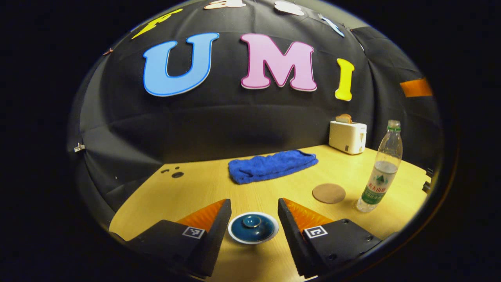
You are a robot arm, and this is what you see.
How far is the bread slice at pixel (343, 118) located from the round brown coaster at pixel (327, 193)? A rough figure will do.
0.47 meters

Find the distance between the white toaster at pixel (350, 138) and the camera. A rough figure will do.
0.47 meters

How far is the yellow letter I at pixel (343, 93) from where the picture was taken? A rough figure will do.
0.51 meters

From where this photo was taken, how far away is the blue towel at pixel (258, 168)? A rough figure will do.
0.42 meters

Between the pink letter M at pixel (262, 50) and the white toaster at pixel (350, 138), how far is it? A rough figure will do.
0.59 meters

